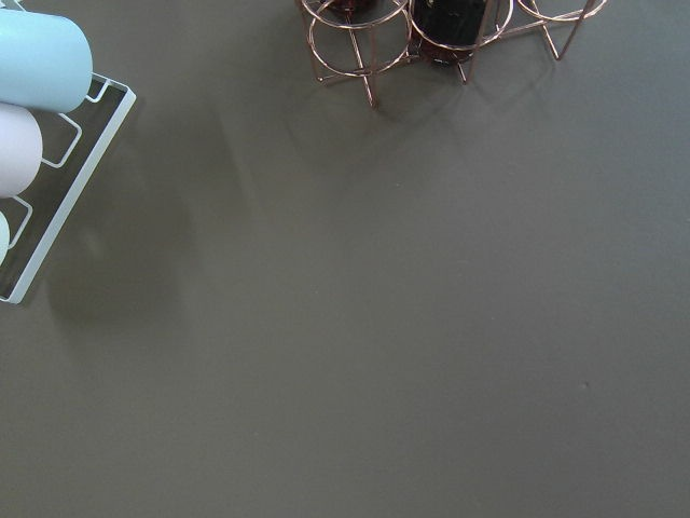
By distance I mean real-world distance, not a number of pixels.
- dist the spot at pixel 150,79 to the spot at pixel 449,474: 45.8 centimeters
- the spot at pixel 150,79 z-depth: 50.0 centimeters
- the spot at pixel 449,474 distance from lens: 39.4 centimeters
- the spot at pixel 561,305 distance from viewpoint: 41.8 centimeters
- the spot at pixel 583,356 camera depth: 40.7 centimeters
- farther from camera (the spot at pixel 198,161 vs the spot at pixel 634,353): the spot at pixel 198,161
